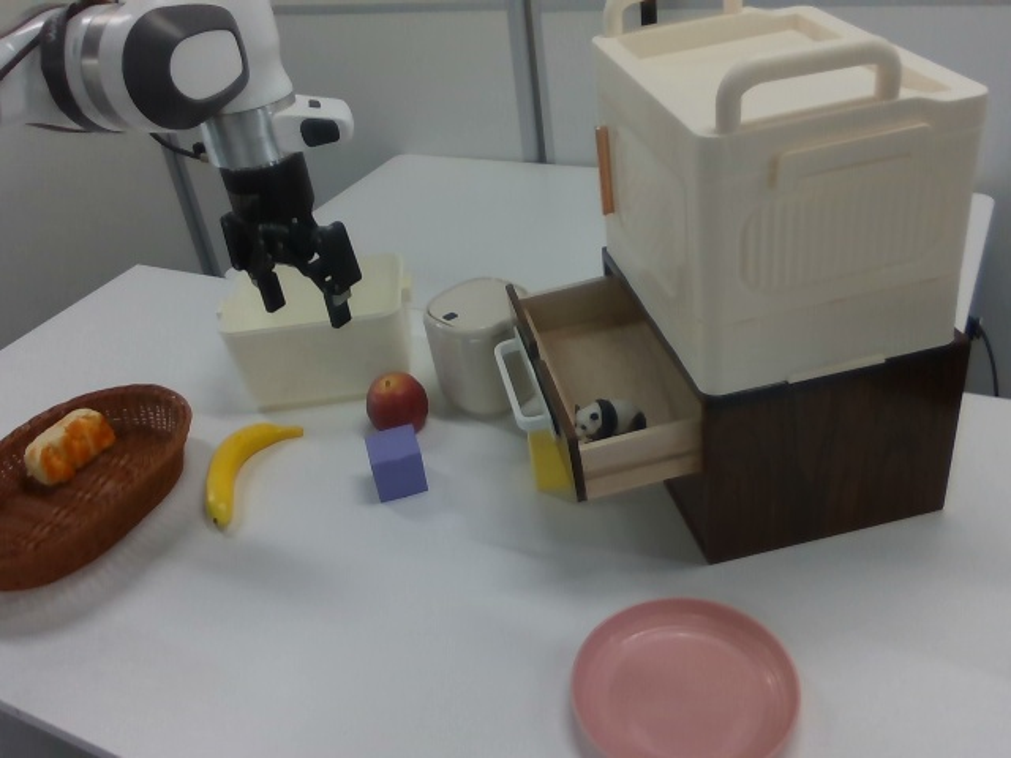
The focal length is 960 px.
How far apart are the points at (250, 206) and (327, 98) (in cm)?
11.9
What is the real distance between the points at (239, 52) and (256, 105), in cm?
5.7
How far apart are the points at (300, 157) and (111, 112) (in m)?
0.179
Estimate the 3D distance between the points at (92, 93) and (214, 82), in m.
0.088
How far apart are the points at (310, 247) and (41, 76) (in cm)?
25.8
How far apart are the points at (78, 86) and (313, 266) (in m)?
0.248
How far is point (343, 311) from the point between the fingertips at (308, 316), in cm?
5.9
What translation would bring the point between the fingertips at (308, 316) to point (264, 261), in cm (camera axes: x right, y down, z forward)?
-3.8, -5.2, -2.1
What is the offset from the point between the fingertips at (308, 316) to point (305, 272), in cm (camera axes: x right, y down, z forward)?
1.0, -3.7, -6.3
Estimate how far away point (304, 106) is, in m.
0.825
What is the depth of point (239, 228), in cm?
92.5
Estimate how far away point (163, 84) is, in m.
0.699
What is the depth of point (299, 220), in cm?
86.2
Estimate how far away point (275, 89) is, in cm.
80.4
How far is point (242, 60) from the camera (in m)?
0.751
